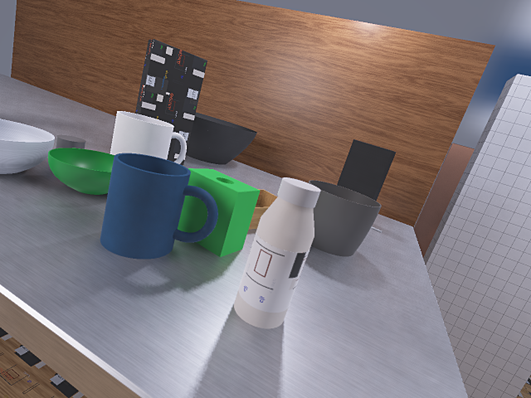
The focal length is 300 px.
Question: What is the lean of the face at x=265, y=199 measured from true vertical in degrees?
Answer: 1

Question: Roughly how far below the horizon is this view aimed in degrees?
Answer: 14

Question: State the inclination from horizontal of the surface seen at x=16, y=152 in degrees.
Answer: 80

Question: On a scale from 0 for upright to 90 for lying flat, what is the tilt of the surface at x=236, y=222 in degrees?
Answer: 0

